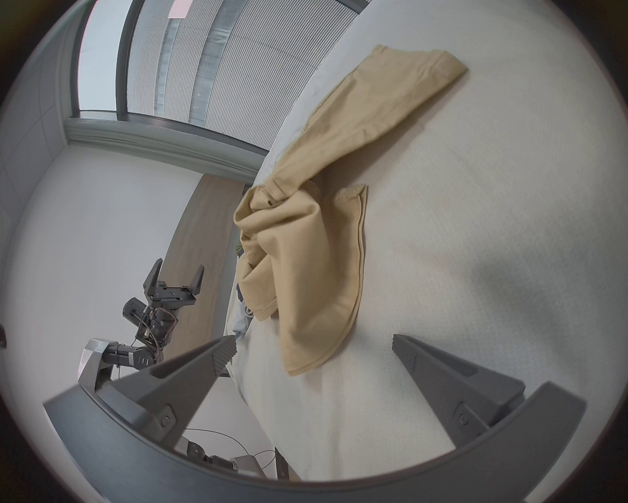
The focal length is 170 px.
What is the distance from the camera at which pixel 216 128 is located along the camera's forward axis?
1.211m

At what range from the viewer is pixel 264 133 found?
1.318 meters

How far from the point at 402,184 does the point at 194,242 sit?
1.275 metres

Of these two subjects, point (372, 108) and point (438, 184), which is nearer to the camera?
point (438, 184)

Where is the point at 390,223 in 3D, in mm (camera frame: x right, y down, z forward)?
(53, -19, 110)

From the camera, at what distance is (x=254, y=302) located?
22.9 centimetres

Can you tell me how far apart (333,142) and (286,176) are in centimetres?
5.8

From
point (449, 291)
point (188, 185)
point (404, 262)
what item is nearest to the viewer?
point (449, 291)

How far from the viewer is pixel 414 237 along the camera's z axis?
0.091m

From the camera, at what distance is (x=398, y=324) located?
0.088 m

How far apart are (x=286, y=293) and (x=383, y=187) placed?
4.37 inches

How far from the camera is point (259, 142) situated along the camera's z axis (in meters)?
1.394

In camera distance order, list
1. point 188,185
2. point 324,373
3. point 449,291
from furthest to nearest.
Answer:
point 188,185
point 324,373
point 449,291

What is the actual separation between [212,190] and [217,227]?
37.9cm

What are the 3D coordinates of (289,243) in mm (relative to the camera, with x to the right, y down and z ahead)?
(-18, -6, 128)

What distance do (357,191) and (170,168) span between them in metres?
1.867

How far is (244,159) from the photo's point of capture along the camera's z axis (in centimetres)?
128.4

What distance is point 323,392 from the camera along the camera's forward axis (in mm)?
124

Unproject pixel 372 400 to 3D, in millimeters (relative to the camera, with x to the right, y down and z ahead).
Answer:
(38, 96, 84)

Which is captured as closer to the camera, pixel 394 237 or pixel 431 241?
pixel 431 241

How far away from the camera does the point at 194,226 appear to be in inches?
41.89

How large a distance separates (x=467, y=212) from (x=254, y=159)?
1.566 meters

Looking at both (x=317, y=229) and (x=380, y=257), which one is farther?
(x=317, y=229)
